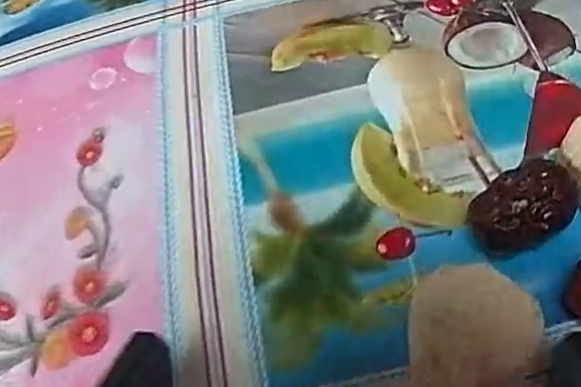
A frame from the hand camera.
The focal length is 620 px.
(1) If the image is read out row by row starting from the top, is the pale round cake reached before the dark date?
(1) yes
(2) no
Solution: 2
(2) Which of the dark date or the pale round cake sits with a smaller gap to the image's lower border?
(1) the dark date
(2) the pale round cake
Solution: 2
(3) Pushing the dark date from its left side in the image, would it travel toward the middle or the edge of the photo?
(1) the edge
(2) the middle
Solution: 1
